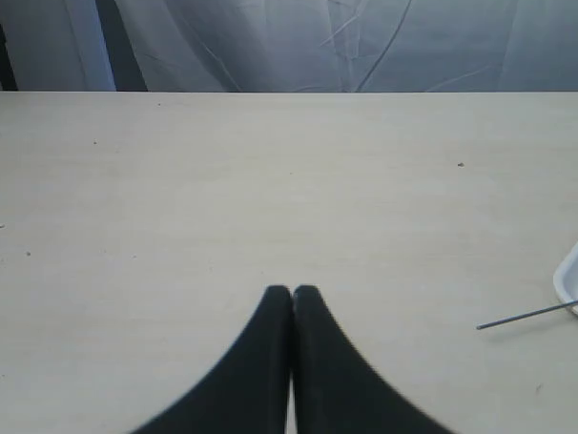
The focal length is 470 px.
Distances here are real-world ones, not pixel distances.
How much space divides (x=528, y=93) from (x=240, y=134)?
1.355 ft

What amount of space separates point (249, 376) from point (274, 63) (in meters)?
0.77

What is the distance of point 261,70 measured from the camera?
0.81 metres

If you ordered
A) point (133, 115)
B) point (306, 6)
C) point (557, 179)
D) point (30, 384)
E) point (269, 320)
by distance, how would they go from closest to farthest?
1. point (269, 320)
2. point (30, 384)
3. point (557, 179)
4. point (133, 115)
5. point (306, 6)

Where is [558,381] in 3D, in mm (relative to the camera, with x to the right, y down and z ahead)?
(164, 100, 295)

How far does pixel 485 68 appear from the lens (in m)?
0.77

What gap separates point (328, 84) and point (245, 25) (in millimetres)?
170

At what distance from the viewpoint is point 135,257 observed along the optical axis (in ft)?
1.25

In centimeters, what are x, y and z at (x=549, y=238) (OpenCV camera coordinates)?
(22.1, 1.8, 40.3)

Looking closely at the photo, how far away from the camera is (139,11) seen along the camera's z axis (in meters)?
0.79

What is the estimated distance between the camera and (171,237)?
0.40 m

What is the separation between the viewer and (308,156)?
513 mm

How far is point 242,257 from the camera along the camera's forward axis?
0.38 m

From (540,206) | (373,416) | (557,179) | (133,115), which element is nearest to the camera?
(373,416)

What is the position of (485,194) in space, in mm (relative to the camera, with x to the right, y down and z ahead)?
(191, -22, 457)

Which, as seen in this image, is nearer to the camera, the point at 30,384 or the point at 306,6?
the point at 30,384

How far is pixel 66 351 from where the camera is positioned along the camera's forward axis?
12.25 inches

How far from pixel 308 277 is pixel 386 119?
0.30m

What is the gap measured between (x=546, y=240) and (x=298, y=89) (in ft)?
1.71

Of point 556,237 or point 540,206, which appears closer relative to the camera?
point 556,237

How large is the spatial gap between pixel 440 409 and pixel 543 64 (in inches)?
26.83

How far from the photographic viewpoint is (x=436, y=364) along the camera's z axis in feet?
1.00

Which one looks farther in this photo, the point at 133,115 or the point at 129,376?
the point at 133,115
